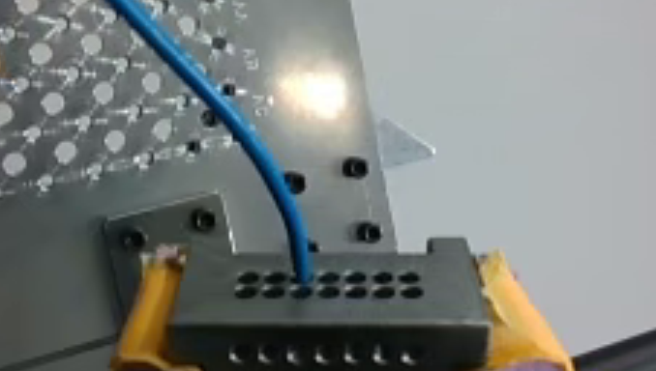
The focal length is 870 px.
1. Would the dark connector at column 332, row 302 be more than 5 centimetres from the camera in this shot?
Yes.
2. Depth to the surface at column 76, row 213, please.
It's 35.3 centimetres away.
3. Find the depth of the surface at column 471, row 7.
That's 42.3 centimetres.
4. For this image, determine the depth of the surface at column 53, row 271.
35.3 centimetres from the camera.
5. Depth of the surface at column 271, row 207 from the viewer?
37.8 centimetres, roughly.
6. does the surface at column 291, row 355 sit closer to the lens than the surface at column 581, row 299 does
Yes.
